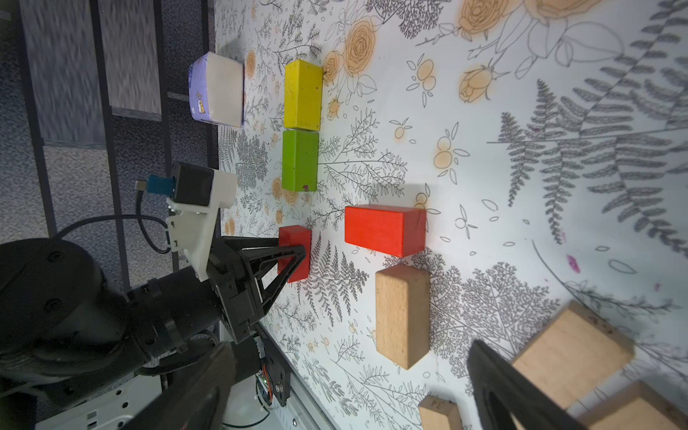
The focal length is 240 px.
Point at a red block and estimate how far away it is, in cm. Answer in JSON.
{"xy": [385, 229], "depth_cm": 17.0}
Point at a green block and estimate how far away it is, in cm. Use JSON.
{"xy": [299, 142], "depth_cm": 25.5}
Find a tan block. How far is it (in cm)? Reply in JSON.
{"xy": [402, 282], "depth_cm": 16.3}
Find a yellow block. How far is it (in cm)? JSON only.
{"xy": [302, 73], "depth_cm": 24.0}
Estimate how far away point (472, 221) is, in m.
0.154
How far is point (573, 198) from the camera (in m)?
0.118
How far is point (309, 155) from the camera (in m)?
0.265
